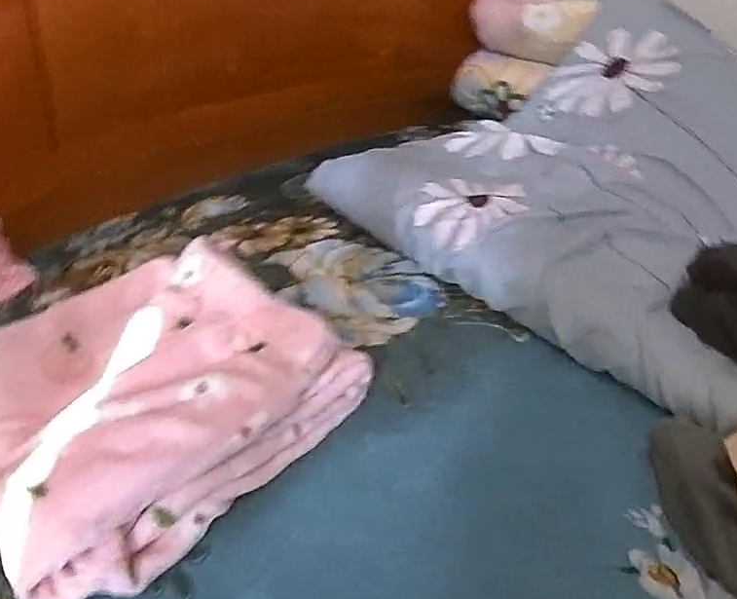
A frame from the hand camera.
Query: Determine whether the surface at x=662, y=490 is positioned at a distance of less than 30 in from the camera. (Y/N)
Result: Y
Query: distance camera the surface at x=561, y=412
In inches, please. Just the number.
Result: 19.0
Query: Please estimate how far the surface at x=662, y=490 lies from the surface at x=510, y=433. In inches, please. Just the number.
Result: 5.2
Query: Which is farther away in this picture, the surface at x=510, y=433 or the surface at x=465, y=541?
Result: surface at x=510, y=433
Query: Say the depth of the surface at x=26, y=388. In inches, please. Just the number.
Result: 14.5
Query: Find the depth of the surface at x=647, y=218. In inches, please. Just the number.
Result: 27.4
